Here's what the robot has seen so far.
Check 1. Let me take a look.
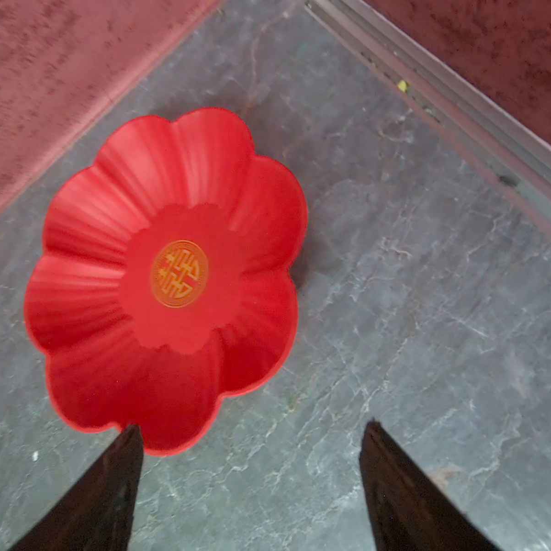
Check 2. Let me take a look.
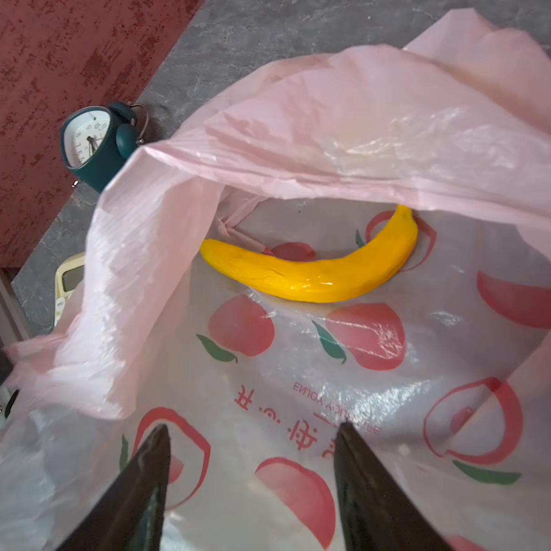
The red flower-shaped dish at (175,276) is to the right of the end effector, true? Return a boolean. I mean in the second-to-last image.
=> False
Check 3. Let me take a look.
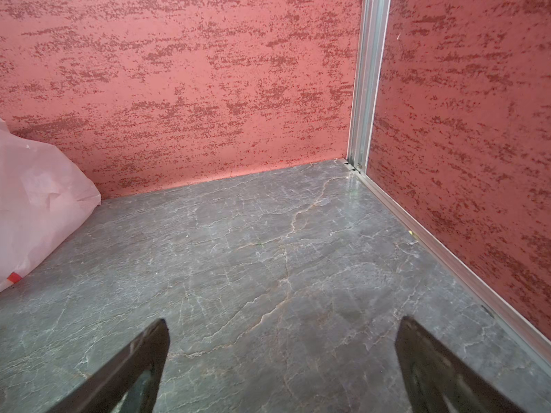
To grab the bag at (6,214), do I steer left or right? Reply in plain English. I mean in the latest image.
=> Should be left.
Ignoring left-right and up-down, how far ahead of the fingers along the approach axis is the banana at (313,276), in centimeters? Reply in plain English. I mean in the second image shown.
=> 14.5 cm more.
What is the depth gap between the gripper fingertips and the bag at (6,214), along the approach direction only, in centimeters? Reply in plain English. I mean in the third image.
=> Close to 16.6 cm.
